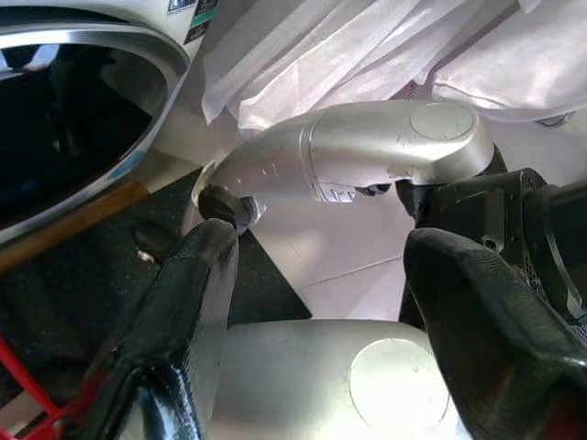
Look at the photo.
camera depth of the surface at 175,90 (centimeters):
56.4
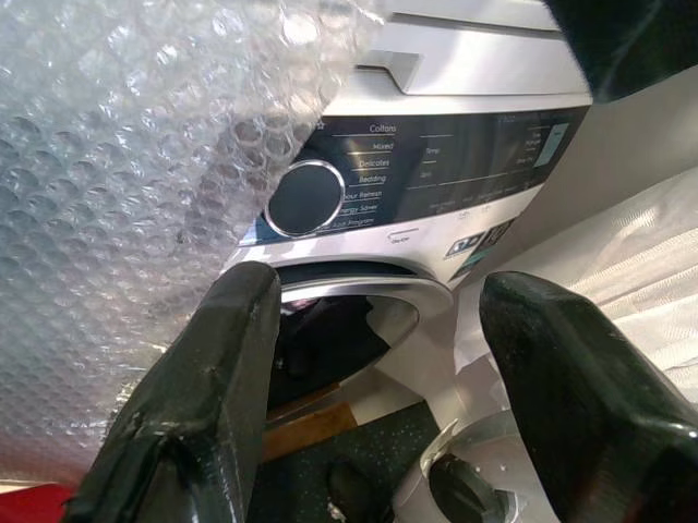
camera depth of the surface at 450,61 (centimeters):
23.5
